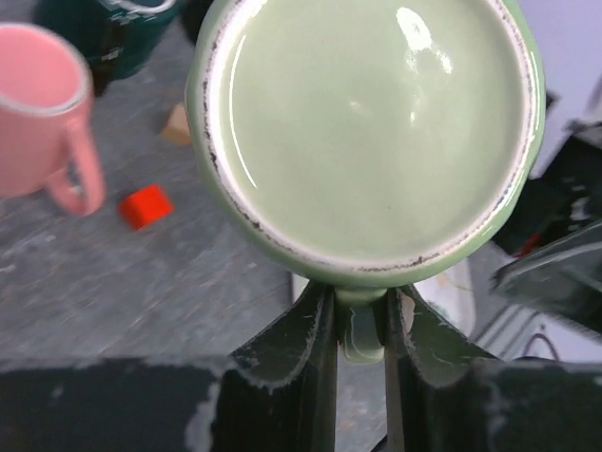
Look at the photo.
If this photo were turned upside down, which would then appear lower in it: the wooden cube @ x=175, y=133 or the orange cube @ x=144, y=207?

the wooden cube

Taking error as where the robot ended minus where it should be, in image x increasing rightward: if it should be at the green mug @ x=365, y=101 but ended at the orange cube @ x=144, y=207, is the error positive or negative?

negative

Hooking the wooden cube @ x=175, y=133 and towing it leftward across the picture would take it which way, away from the centre or toward the centre?

away from the centre

If objects in the photo were listed from top to bottom, which of the green mug or the orange cube @ x=144, y=207 would come earlier?

the green mug

A robot reported the green mug as the more distant object compared with the wooden cube @ x=175, y=133. Was that report accurate?

no

If I poke the right side of the green mug, as seen in the image, does it move closer to the orange cube @ x=144, y=207?

yes

